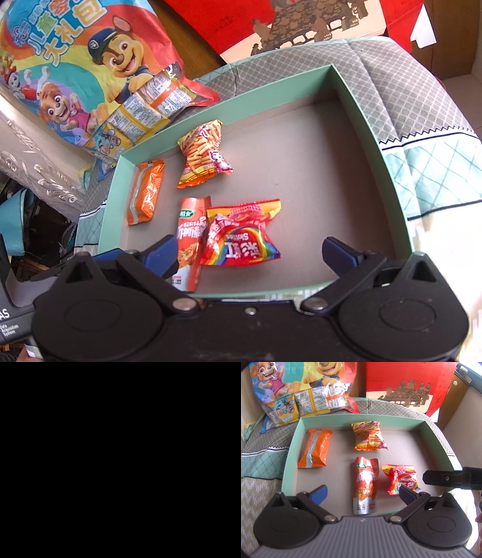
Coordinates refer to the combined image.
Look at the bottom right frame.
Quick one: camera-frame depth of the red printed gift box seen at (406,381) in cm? 35.8
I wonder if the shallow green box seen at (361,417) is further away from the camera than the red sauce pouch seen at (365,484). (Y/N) Y
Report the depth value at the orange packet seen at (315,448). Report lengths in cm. 23.7
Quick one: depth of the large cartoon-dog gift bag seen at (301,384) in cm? 23.7
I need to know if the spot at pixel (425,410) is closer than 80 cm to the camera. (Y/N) Y
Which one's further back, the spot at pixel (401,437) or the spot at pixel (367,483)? spot at pixel (401,437)
